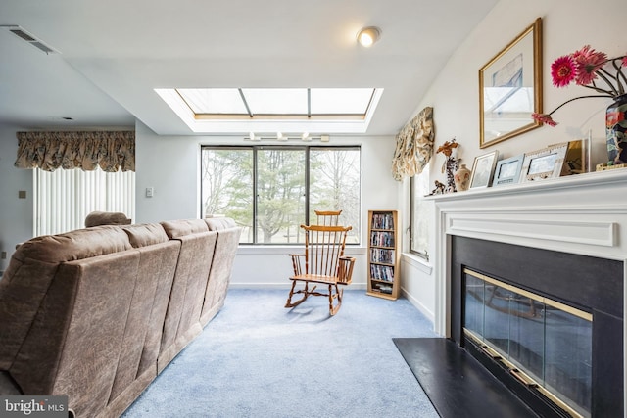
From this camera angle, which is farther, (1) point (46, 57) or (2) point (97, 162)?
(2) point (97, 162)

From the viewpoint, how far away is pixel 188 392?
1.65 metres

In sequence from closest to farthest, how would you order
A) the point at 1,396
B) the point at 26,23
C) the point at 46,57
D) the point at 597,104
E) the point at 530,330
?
the point at 1,396
the point at 597,104
the point at 530,330
the point at 26,23
the point at 46,57

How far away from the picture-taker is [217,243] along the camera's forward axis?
7.55 feet

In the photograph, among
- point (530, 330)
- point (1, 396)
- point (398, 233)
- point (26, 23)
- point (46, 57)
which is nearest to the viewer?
point (1, 396)

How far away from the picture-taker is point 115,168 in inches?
165

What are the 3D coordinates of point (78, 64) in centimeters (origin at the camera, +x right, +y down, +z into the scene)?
(-204, -126, 245)

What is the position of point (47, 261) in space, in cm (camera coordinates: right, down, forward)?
(-90, 18, 95)

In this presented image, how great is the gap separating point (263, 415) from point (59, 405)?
87cm

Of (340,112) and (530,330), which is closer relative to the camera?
(530,330)

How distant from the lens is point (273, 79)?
8.71 feet

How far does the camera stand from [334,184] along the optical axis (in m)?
4.11

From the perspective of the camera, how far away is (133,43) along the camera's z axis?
85.9 inches

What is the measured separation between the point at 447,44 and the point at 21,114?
5327 millimetres

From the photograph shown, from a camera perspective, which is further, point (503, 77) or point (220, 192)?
point (220, 192)

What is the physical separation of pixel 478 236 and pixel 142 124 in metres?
4.22

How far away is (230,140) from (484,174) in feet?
10.7

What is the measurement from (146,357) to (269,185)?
278cm

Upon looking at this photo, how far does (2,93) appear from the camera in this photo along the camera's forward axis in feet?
10.7

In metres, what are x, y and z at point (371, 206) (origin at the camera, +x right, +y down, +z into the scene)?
(0.82, -0.04, 3.94)

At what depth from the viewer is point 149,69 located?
250 cm

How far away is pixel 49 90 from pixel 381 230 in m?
4.23

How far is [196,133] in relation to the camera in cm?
386
